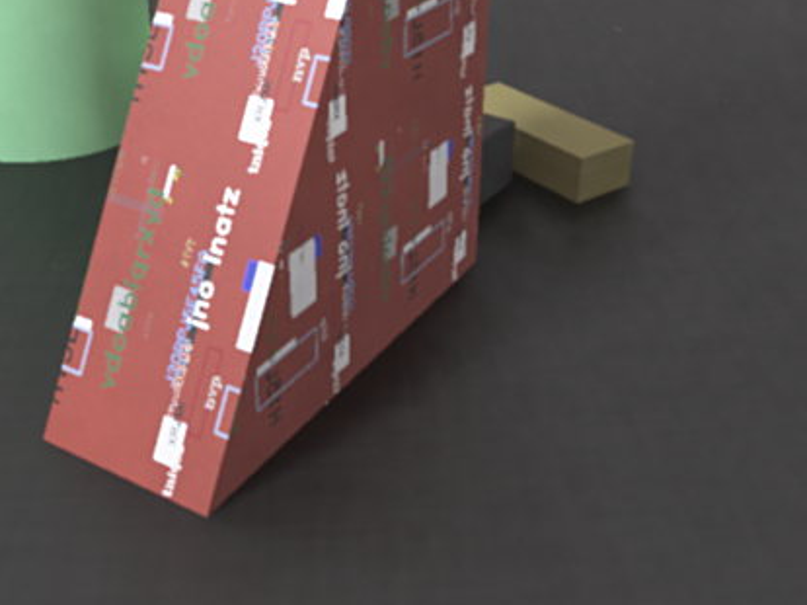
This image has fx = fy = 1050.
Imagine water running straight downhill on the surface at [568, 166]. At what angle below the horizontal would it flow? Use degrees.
approx. 89 deg
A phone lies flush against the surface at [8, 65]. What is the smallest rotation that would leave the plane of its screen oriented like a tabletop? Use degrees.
approx. 90 deg
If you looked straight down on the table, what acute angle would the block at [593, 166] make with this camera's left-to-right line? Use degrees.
approx. 53 deg
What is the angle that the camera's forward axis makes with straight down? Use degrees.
approx. 58 deg
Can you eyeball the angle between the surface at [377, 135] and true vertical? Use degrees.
approx. 0 deg
